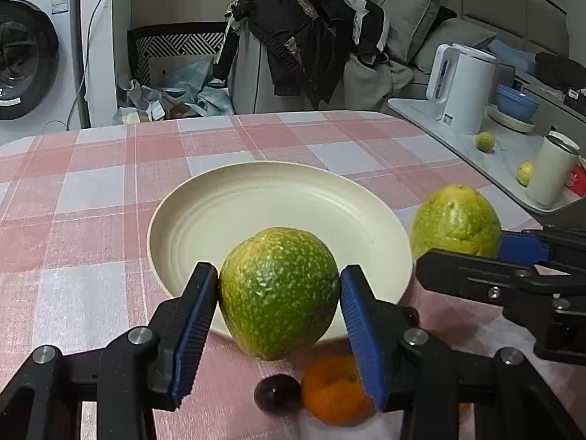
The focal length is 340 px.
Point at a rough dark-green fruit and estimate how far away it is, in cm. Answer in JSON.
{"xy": [279, 292], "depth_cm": 11.1}
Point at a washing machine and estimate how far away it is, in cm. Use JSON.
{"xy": [15, 45], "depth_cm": 103.8}
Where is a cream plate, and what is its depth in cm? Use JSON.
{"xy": [232, 219], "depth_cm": 28.5}
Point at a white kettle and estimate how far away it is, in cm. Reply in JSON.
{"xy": [461, 88], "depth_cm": 74.9}
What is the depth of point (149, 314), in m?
0.20
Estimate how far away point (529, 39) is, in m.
2.12
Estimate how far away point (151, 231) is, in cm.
23.3
